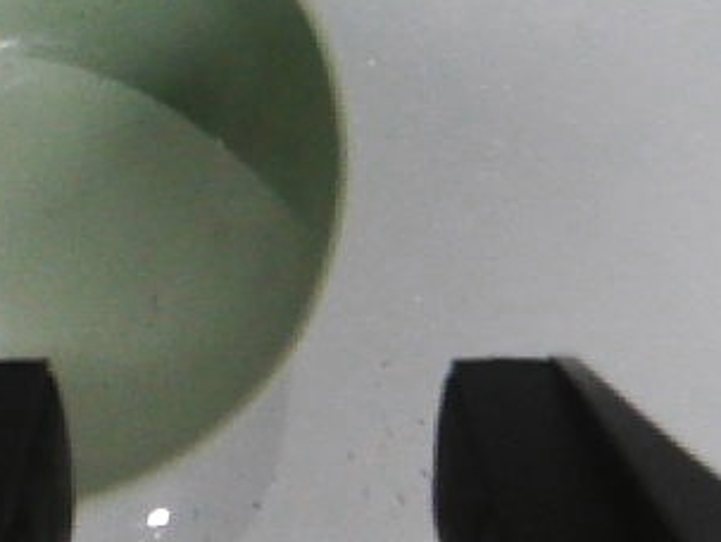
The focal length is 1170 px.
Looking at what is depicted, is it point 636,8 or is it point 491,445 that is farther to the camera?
point 636,8

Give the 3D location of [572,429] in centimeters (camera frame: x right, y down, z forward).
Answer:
(1.8, 1.3, 10.4)

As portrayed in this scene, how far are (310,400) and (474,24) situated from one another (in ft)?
0.314

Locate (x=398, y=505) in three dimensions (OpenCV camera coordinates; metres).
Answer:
(0.008, 0.052, 0.272)

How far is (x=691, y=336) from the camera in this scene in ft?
0.912

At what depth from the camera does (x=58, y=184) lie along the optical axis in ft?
0.877

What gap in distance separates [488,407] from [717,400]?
0.606 feet

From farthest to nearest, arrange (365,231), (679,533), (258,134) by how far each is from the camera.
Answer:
(365,231), (258,134), (679,533)

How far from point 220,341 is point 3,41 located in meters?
0.092

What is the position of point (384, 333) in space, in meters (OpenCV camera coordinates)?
(0.005, 0.014, 0.273)

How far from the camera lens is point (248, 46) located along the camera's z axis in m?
0.236

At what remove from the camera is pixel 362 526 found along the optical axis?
272mm

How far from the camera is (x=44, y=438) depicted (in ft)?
0.335

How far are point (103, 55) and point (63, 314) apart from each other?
0.061 metres

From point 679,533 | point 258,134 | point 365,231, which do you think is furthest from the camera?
point 365,231

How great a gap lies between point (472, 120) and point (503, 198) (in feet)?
0.064

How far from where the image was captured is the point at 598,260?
10.91 inches

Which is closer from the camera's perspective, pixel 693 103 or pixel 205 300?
pixel 205 300

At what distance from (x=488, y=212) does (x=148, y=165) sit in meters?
0.079

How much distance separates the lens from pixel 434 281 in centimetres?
27.5

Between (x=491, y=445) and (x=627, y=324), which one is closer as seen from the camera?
(x=491, y=445)

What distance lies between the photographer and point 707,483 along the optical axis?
3.65 inches

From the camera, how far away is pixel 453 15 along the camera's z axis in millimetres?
277
